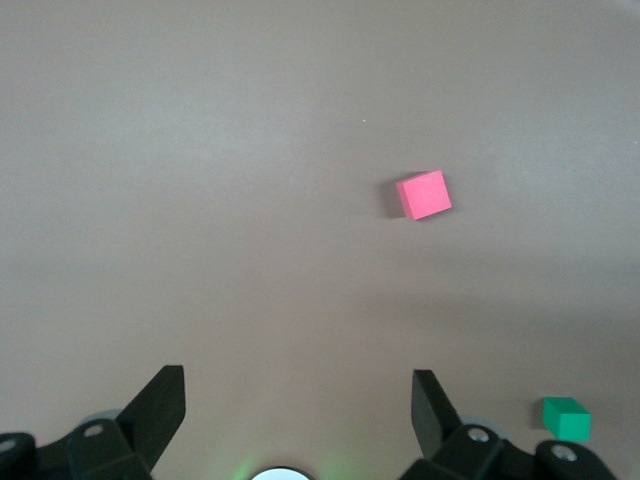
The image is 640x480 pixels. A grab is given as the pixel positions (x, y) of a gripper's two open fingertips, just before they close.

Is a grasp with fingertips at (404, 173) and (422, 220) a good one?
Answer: Yes

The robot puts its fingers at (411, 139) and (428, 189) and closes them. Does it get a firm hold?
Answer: No

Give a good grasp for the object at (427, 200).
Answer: [[411, 168], [428, 221]]

